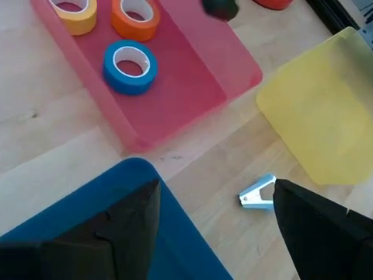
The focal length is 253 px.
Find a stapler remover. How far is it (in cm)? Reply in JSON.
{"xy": [256, 194], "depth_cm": 30.8}
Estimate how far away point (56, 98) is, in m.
0.270
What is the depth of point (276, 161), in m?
0.359
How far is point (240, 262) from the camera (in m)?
0.286
